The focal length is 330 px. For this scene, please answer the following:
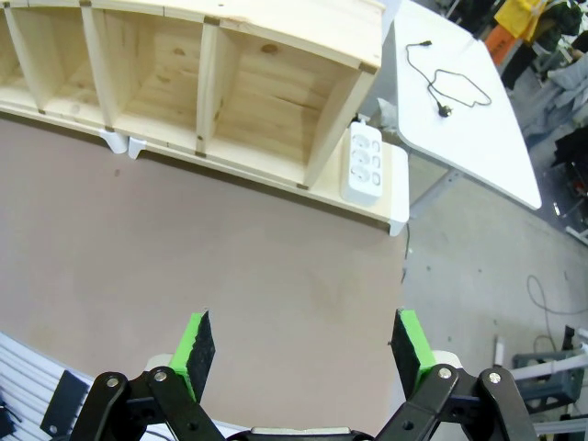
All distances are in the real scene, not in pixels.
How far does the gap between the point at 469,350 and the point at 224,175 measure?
1721mm

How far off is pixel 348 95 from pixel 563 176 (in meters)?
3.964

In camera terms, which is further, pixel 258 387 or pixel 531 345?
pixel 531 345

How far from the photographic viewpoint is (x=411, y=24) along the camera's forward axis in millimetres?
1239

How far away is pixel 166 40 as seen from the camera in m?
0.544

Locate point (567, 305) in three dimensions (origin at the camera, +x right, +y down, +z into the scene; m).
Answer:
(2.280, 0.655, 2.050)

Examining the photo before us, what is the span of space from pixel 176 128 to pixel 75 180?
0.225 m

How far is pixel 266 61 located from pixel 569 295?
3.000 meters

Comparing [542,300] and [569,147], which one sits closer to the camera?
[542,300]

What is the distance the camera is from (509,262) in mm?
2029

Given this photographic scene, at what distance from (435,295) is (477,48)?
138.0 cm

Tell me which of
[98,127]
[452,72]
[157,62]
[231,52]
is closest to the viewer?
[231,52]

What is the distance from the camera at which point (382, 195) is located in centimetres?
64.2

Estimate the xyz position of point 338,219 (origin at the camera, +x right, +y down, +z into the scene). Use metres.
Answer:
(0.086, -0.016, 0.650)

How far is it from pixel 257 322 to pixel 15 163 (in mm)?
596

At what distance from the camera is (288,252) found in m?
0.592

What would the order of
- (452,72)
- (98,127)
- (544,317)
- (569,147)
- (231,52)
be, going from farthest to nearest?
(569,147)
(544,317)
(452,72)
(98,127)
(231,52)

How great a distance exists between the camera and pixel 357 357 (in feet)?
1.770

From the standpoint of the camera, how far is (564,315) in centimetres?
199.3

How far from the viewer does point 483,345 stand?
1675mm

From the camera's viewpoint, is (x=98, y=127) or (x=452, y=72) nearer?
(x=98, y=127)

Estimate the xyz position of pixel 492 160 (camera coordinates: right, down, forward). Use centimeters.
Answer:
(64.7, -21.8, 93.7)

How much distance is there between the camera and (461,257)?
1.906m
